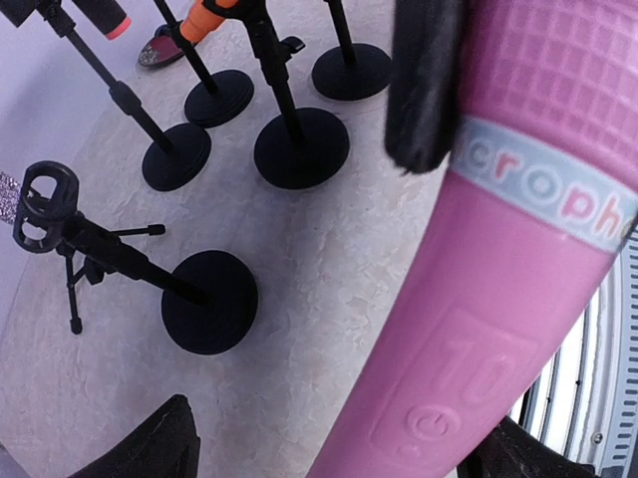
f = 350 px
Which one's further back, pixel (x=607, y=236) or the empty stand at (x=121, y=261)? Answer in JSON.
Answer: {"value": "empty stand at (x=121, y=261)"}
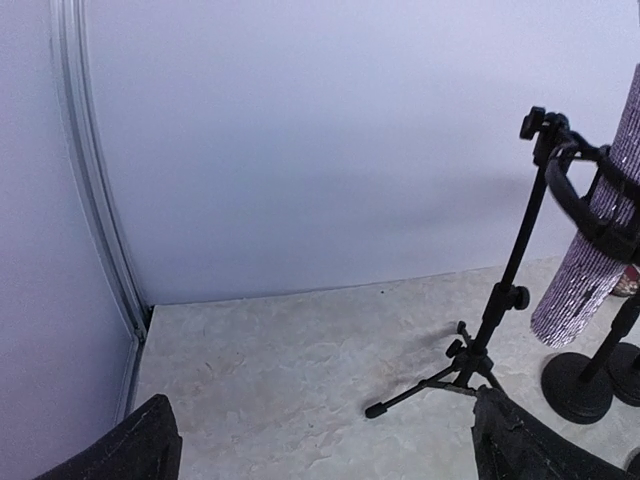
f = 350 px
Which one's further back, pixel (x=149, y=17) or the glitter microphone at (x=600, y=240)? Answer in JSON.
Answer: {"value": "pixel (x=149, y=17)"}
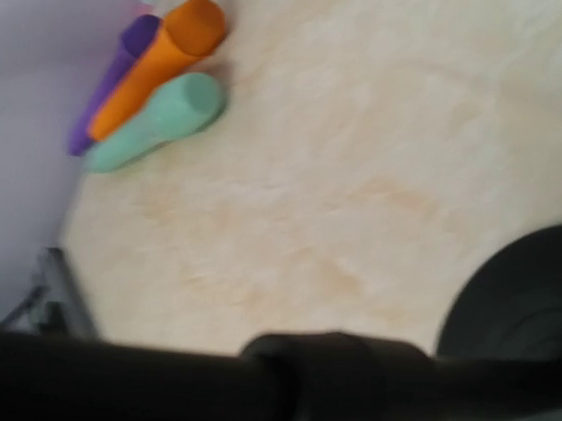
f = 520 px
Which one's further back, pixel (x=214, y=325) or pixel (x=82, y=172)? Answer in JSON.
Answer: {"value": "pixel (x=82, y=172)"}
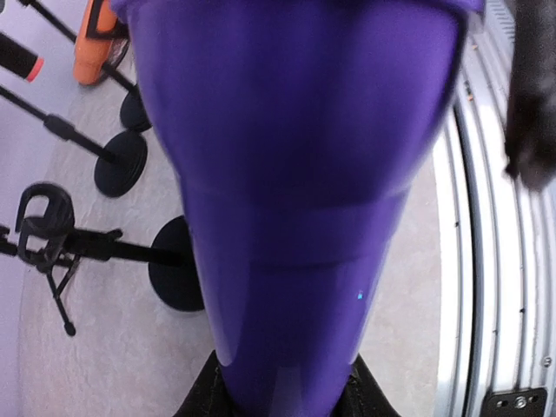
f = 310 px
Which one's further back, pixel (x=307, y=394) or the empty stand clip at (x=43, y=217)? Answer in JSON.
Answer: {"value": "empty stand clip at (x=43, y=217)"}
